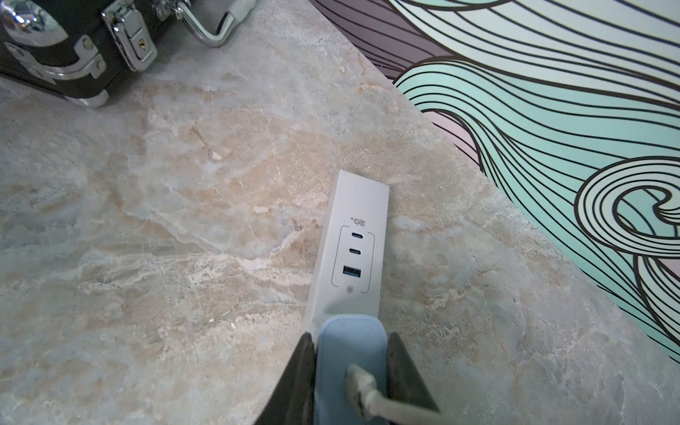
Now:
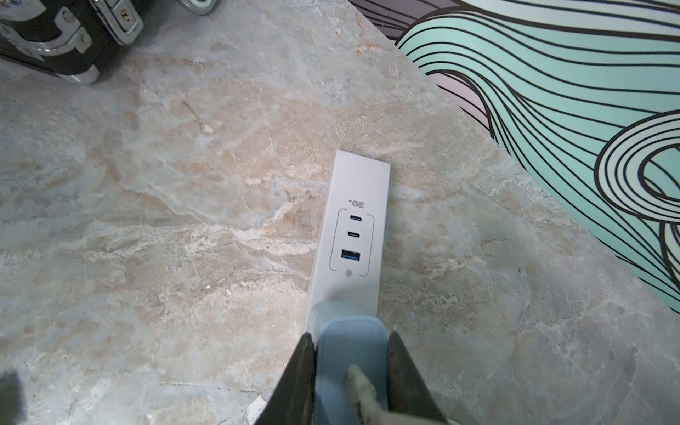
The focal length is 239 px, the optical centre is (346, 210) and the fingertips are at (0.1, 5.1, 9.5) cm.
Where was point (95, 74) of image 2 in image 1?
[104, 98]
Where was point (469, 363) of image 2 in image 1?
[473, 397]
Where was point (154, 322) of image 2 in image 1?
[151, 361]
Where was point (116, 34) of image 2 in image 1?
[131, 61]
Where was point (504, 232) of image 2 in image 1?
[498, 262]
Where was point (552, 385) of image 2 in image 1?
[552, 416]
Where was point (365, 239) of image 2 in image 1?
[366, 256]
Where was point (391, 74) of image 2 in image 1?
[391, 111]
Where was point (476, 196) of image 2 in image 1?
[472, 227]
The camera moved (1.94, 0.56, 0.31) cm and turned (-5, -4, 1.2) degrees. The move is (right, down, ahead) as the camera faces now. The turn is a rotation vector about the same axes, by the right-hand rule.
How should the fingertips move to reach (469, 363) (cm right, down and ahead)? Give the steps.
In image 1: (473, 397)
Lens distortion: small
With the camera's turn undone = (473, 397) rotated by (5, 4, -1.2) degrees = (490, 369)
Parallax in x = 490 - 469 = 21 px
Pixels from centre = 490 - 346 = 144 px
Depth = (focal length × move right - pixels from centre × move ahead) / parallax = (239 × 1.94 - 144 × 0.31) / 21 = (463.66 - 44.64) / 21 = 419.02 / 21 = 20.0 cm
Right of the camera ≈ 10.3 cm
Down from the camera ≈ 12.0 cm
From the fingertips = (right, down, depth) - fingertips = (10.3, 12.0, 20.0) - (0.1, 5.1, 9.5) = (10.2, 6.9, 10.5) cm
Between the fingers? no
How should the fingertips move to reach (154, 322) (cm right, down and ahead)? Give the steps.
In image 1: (151, 361)
Lens distortion: small
With the camera's turn undone = (151, 361) rotated by (5, 4, -1.2) degrees = (188, 330)
Parallax in x = 188 - 154 = 34 px
Pixels from centre = 188 - 346 = -158 px
Depth = (focal length × move right - pixels from centre × move ahead) / parallax = (239 × 1.94 - (-158) × 0.31) / 34 = (463.66 - (-48.98)) / 34 = 512.64 / 34 = 15.1 cm
Right of the camera ≈ -12.2 cm
Down from the camera ≈ 6.7 cm
From the fingertips = (right, down, depth) - fingertips = (-12.2, 6.7, 15.1) - (0.1, 5.1, 9.5) = (-12.3, 1.6, 5.6) cm
Between the fingers? no
